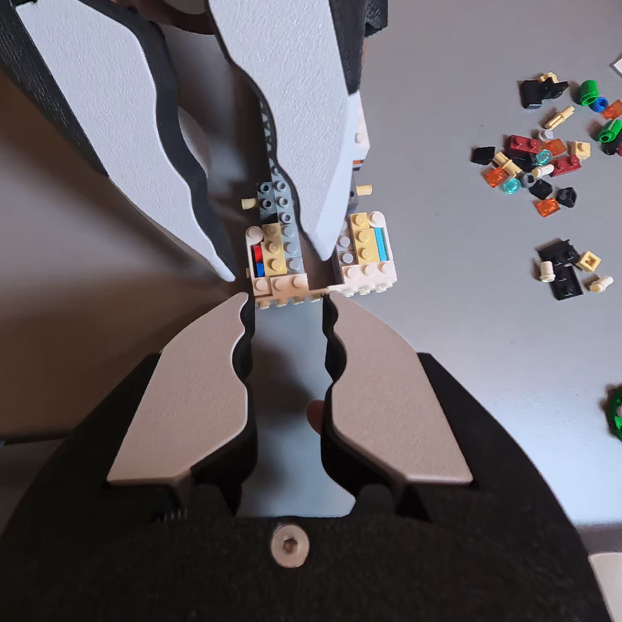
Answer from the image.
**Please report the distance between the lens and pixel [325, 255]. (in centimetres) Answer in a sentence.**
I'd say 12.5 cm.

**For pixel [253, 277] and pixel [310, 47], whose distance to the camera is larger? Tell me briefly.**
Pixel [253, 277], by depth.

**For this image, determine the depth of pixel [7, 161]. (in centimetres) Answer in a sentence.**
Its depth is about 15.5 cm.

**Is the distance from the camera to pixel [604, 39] greater than the distance to pixel [460, 287]? Write 1 for yes and 0 for no.**
1

